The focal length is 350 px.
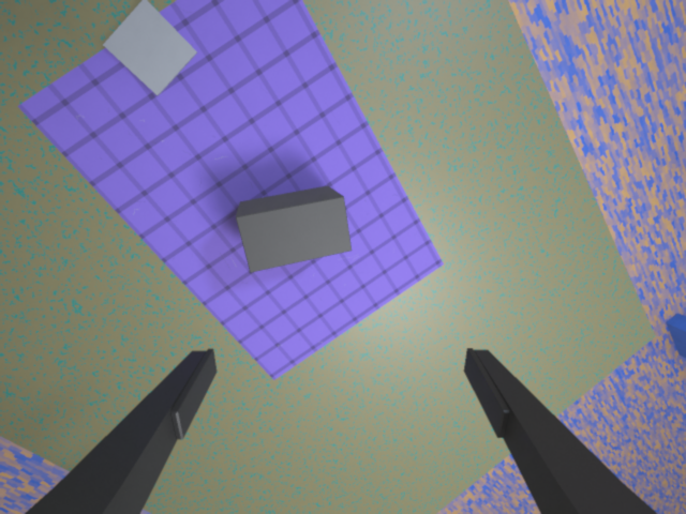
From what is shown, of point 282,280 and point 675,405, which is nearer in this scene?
point 282,280

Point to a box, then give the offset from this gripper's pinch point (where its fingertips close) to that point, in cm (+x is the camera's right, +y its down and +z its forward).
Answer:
[293,227], offset (-4.7, -6.9, 19.9)

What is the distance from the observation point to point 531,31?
3.851ft

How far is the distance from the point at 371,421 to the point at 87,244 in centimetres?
45.5

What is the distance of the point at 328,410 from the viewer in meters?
0.526

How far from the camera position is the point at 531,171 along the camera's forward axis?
1.564 ft

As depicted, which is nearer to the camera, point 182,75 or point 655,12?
point 182,75

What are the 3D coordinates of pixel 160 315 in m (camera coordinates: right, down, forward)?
(-0.221, 0.071, 0.424)

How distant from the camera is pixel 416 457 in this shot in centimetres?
59.9

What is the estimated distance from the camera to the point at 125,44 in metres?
0.332

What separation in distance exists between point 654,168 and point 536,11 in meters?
0.854

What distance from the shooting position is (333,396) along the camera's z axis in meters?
0.520

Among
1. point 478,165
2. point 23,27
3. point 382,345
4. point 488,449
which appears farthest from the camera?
point 488,449

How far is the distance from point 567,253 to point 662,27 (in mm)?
1384

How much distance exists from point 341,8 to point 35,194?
0.368 metres

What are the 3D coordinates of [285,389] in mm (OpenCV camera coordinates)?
(-81, 188, 497)

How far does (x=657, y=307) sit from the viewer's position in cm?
173.5

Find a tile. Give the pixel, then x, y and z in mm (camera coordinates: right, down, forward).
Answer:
[150, 47], at (-185, -202, 337)

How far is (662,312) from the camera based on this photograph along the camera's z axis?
1.753 m
